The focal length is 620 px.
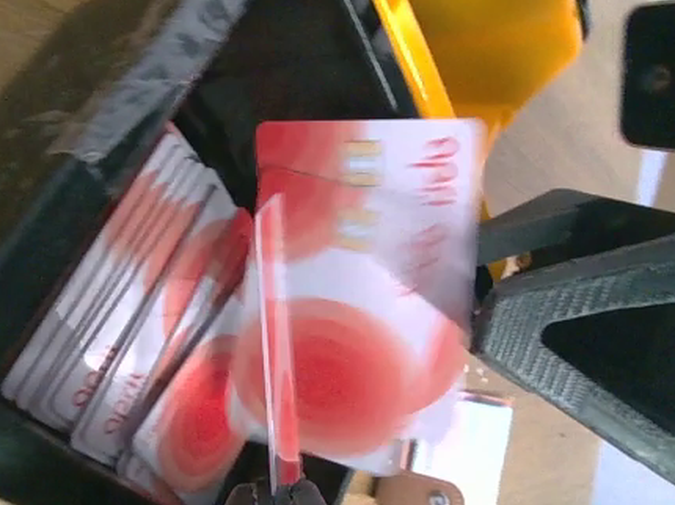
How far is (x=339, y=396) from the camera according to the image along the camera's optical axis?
13.4 cm

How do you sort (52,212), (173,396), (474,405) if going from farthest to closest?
(474,405), (173,396), (52,212)

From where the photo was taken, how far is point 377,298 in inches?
5.28

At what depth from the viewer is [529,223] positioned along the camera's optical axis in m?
0.185

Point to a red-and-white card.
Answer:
(275, 358)

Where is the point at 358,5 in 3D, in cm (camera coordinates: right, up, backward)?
(0.4, 5.2, -13.4)

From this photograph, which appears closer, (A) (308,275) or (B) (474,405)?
(A) (308,275)

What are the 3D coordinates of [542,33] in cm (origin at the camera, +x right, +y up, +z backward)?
(8.0, 8.6, -25.8)

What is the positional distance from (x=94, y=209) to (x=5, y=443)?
3.3 cm

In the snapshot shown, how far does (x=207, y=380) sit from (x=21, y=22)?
11.4 centimetres

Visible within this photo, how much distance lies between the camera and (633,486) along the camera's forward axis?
2.513 feet

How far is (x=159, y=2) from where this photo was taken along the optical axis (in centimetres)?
10.3

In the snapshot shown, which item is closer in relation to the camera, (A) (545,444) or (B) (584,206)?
(B) (584,206)

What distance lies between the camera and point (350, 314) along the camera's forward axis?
134mm

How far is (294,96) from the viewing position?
162mm

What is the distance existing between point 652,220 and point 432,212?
0.090 m

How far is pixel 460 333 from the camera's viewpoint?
14.2cm

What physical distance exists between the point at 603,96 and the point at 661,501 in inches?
18.93
